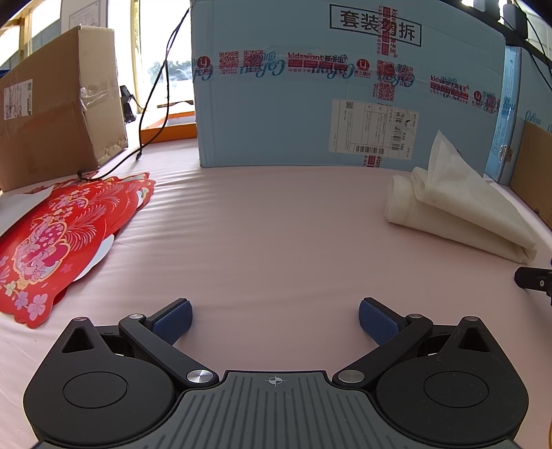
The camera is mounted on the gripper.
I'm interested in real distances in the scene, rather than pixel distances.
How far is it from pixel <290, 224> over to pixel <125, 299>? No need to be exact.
approx 15 cm
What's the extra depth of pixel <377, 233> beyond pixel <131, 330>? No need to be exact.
by 14 cm
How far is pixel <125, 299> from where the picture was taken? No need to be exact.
It's about 16 cm away.
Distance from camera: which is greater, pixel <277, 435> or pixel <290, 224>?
Pixel <290, 224>, by depth.
